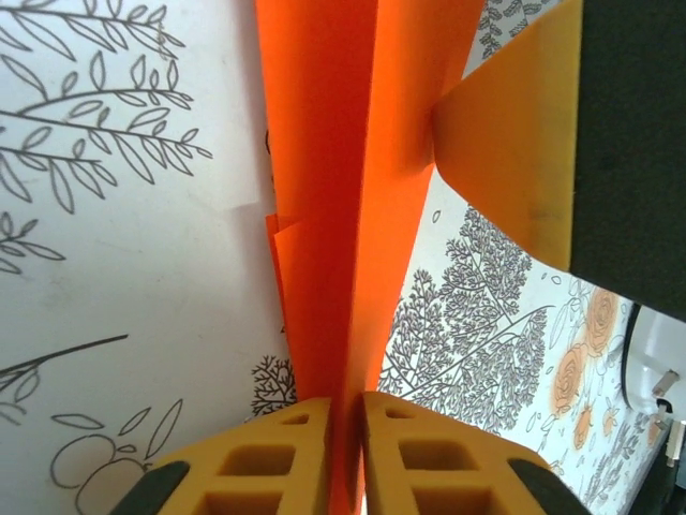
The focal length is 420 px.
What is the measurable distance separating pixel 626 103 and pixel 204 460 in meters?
0.08

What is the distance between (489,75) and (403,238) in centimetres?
4.5

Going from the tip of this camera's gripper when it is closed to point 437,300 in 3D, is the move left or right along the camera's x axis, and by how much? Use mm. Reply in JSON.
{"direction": "right", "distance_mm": 26}

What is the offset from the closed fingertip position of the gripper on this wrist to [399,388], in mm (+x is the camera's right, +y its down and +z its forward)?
(14, 0, 18)

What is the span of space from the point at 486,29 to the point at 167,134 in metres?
0.10

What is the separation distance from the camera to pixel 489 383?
14.1cm

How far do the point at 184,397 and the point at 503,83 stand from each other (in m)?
0.07

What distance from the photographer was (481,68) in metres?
0.07

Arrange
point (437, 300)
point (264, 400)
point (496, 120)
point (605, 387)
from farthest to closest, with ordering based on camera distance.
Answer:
point (605, 387), point (437, 300), point (264, 400), point (496, 120)

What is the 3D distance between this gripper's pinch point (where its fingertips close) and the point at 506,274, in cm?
7.7

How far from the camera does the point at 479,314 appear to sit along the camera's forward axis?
0.13 metres

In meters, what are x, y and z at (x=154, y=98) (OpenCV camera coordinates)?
(-0.029, -0.025, 0.066)

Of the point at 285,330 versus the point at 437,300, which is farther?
the point at 437,300

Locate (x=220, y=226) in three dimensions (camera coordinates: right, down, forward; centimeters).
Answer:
(-2.1, -0.5, 7.5)

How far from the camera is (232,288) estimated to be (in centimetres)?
7.8

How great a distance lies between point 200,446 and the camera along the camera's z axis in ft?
0.23

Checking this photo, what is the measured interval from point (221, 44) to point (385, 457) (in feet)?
0.24

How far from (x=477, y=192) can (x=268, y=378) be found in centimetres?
5.4

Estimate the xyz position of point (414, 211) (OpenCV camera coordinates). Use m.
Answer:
(0.018, -0.011, 0.102)

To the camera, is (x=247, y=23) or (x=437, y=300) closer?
(x=247, y=23)

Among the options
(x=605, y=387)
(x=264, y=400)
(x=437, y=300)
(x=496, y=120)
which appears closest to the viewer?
(x=496, y=120)

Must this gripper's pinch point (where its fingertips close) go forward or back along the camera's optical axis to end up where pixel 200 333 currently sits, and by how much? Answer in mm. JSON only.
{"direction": "back", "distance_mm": 18}

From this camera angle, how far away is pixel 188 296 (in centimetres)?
7.3

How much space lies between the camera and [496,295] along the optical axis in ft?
0.45

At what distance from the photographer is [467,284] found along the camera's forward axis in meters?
0.13

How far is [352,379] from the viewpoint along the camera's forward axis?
0.292 feet

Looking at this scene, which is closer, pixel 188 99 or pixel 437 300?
pixel 188 99
